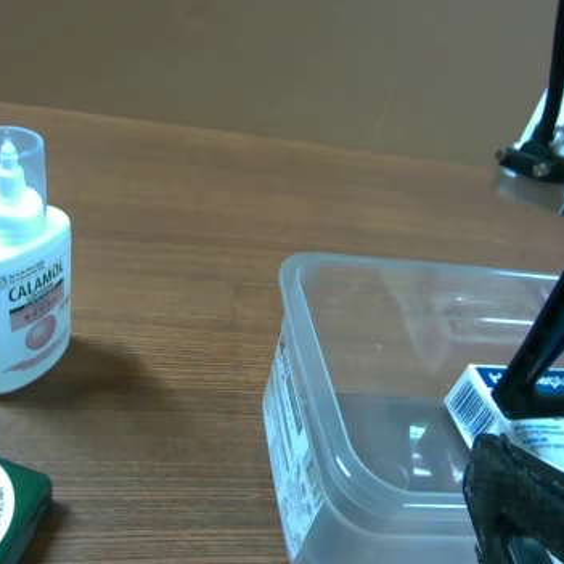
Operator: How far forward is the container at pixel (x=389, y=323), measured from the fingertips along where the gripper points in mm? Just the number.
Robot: 171
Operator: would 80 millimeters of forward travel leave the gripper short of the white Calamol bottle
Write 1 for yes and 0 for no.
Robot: 1
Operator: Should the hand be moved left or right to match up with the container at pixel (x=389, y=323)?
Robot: right
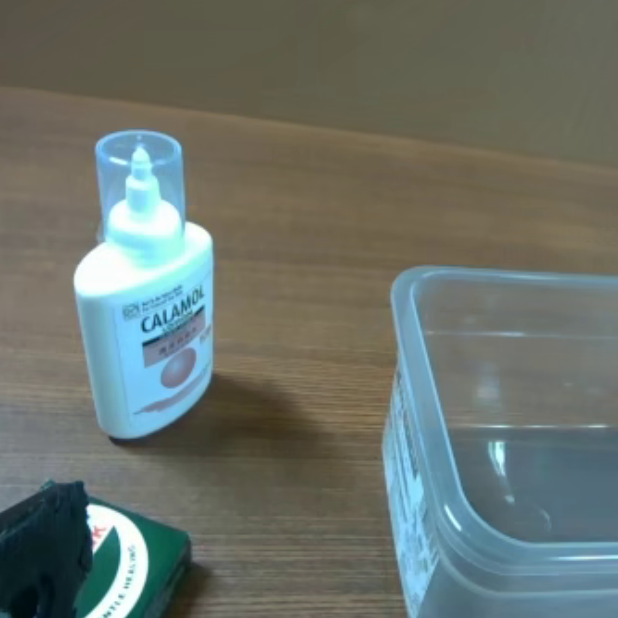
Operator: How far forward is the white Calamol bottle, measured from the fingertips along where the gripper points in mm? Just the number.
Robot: 140
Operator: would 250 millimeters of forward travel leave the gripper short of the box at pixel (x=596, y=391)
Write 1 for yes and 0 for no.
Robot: 0
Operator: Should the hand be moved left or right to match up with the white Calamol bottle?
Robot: left
